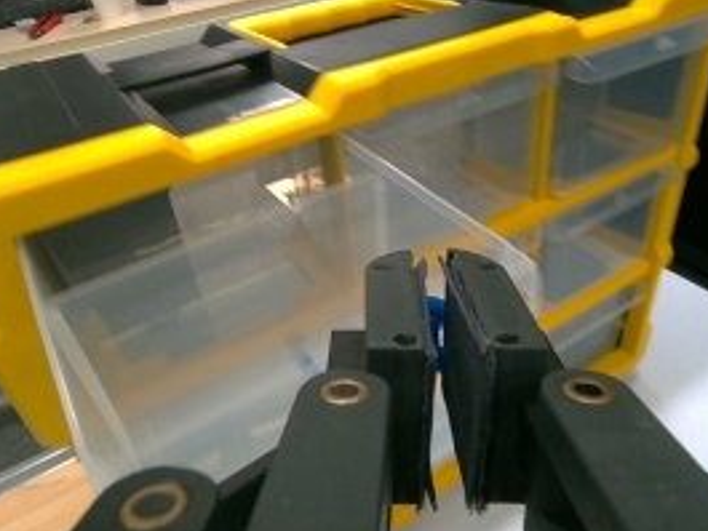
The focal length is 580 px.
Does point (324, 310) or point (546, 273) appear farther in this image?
point (546, 273)

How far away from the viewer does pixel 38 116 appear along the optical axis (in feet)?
0.72

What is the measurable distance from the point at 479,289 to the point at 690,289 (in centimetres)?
55.7

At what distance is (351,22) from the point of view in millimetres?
337

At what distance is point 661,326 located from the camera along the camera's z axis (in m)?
0.52

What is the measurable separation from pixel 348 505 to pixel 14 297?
0.17m

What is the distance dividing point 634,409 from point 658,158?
341mm

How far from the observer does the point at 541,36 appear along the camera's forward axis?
0.836ft

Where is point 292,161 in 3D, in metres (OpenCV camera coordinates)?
(-0.025, -0.042, 0.236)

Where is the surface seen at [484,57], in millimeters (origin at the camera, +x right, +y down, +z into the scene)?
(56, -89, 246)

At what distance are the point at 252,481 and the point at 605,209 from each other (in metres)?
0.33

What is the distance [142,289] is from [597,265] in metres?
0.32

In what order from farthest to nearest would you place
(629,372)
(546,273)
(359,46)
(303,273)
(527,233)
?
(629,372) > (546,273) > (527,233) > (359,46) > (303,273)

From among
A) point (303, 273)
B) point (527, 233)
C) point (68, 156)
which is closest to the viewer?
point (68, 156)

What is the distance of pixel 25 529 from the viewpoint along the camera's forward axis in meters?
0.45

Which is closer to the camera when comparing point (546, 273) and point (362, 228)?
point (362, 228)

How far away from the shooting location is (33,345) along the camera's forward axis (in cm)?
19.5

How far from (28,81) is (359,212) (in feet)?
0.54

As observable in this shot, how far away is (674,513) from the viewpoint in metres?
0.05

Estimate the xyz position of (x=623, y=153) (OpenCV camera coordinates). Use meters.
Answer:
(0.160, -0.067, 0.339)

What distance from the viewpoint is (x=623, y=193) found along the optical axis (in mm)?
351

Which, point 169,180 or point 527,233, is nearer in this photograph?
point 169,180

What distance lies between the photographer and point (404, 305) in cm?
9.3
